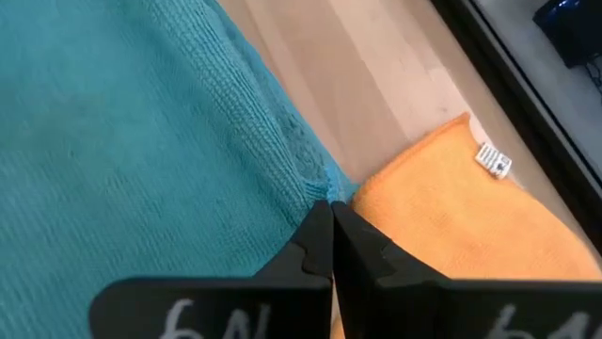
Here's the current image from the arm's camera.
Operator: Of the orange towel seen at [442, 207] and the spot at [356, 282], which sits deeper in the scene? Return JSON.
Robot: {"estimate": "orange towel seen at [442, 207]"}
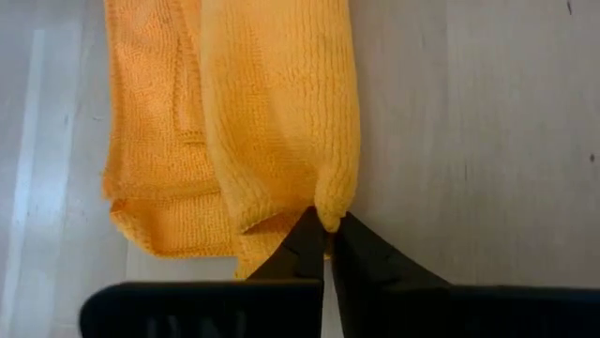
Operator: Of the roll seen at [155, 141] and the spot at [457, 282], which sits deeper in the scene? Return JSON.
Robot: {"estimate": "roll seen at [155, 141]"}
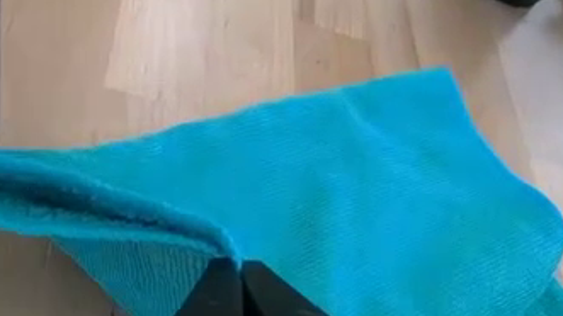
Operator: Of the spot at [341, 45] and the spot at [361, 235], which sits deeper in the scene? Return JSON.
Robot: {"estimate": "spot at [341, 45]"}
